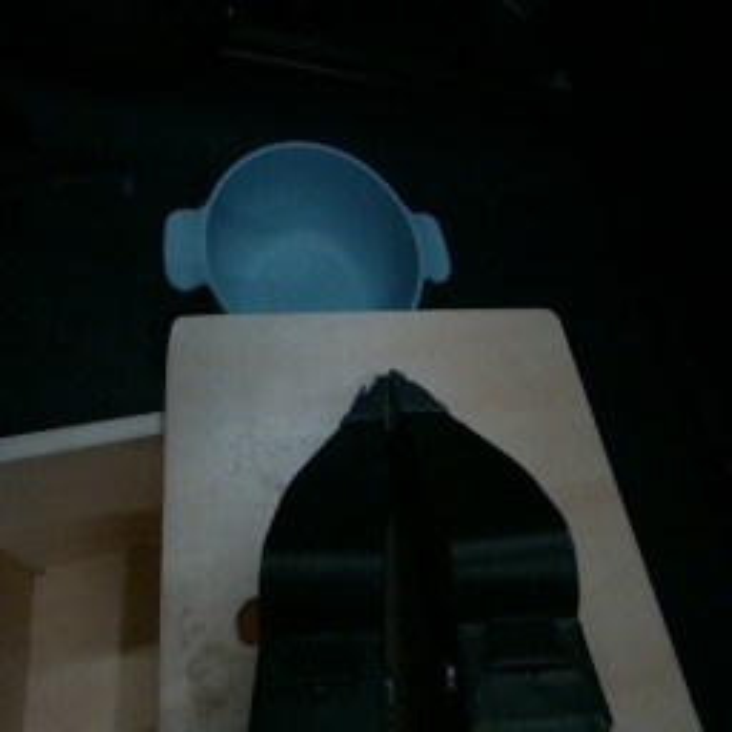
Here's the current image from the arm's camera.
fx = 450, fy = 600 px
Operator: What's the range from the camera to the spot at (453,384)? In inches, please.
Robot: 6
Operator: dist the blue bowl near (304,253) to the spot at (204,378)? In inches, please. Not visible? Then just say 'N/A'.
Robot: 8
